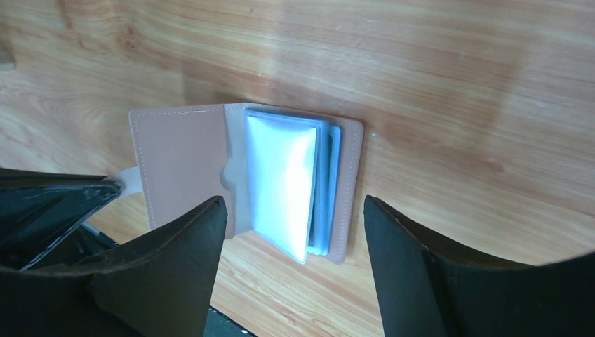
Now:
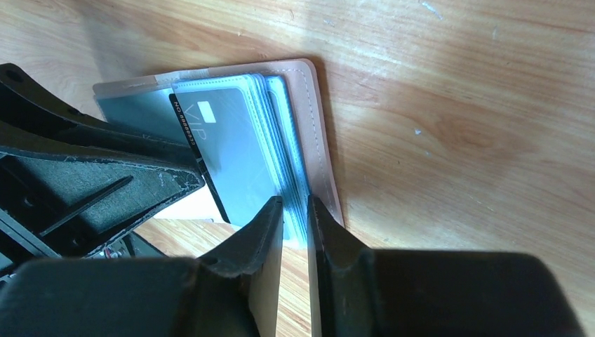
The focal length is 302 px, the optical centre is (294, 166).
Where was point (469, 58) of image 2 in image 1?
[397, 89]
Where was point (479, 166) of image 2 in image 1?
[409, 153]
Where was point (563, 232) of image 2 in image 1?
[459, 191]
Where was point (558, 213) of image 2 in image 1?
[454, 178]
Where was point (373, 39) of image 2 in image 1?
[345, 79]
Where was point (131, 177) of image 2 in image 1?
moved
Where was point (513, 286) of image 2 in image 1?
on the gripper
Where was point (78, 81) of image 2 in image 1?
[110, 111]
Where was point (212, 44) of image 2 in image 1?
[238, 82]
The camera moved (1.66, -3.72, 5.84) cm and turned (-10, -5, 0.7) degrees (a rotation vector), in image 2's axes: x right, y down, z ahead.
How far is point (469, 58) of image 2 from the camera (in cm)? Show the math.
In image 1: (397, 89)
Lens distortion: small
With the camera's turn undone = (397, 89) rotated by (10, 5, -0.7) degrees = (434, 24)
Disparity in x = 434 − 469 = -35 px
Pixels from centre = 434 − 294 = 140 px
Depth = (focal length × move right − pixels from centre × move ahead) ÷ disparity = (302 × 1.66 − 140 × 5.84) ÷ (-35) = (501.32 − 817.6) ÷ (-35) = -316.28 ÷ (-35) = 9.0 cm
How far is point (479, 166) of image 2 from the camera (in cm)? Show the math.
In image 1: (409, 153)
Lens distortion: small
With the camera's turn undone = (409, 153) rotated by (10, 5, -0.7) degrees = (443, 96)
Disparity in y = 96 − 166 = -70 px
Pixels from centre = 96 − 166 = -70 px
Depth = (focal length × move down − pixels from centre × move ahead) ÷ disparity = (302 × (-3.72) − (-70) × 5.84) ÷ (-70) = (-1123.44 − (-408.8)) ÷ (-70) = -714.64 ÷ (-70) = 10.2 cm
